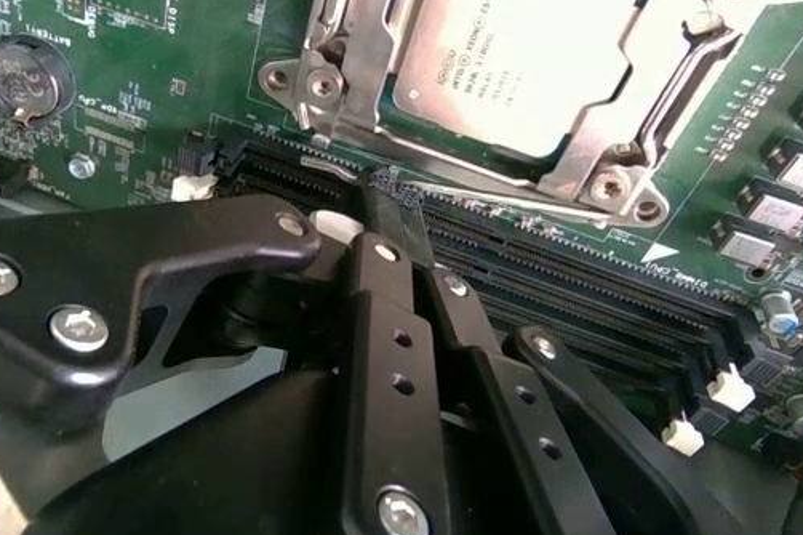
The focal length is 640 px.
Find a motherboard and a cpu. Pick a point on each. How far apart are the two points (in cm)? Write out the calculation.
Motherboard: at (144, 44), depth: about 15.9 cm
Cpu: at (527, 26), depth: about 12.6 cm
Difference in the image plane: about 8.6 cm
Depth difference = 15.9 - 12.6 = 3.3 cm
Distance = sqrt(difference in the image plane^2 + depth difference^2) = sqrt(8.6^2 + 3.3^2) = 9.2 cm
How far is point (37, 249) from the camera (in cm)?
8.0
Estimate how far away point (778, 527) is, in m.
0.17
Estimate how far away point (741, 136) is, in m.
0.14
